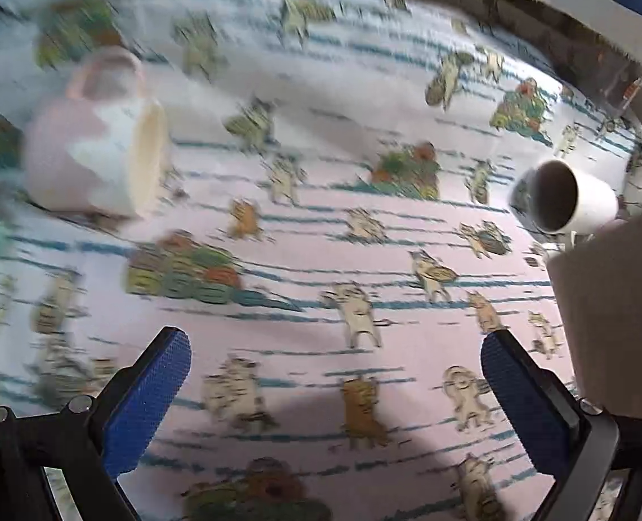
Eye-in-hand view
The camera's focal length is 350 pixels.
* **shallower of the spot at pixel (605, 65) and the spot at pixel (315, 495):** The spot at pixel (315, 495).
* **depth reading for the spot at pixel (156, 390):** 8.7 centimeters.
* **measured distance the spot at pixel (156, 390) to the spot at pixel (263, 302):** 11.6 centimeters.
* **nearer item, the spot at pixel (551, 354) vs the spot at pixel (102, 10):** The spot at pixel (102, 10).
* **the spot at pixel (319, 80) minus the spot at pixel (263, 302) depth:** 3.0 centimeters.
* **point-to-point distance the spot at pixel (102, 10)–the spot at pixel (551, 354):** 41.4 centimeters.
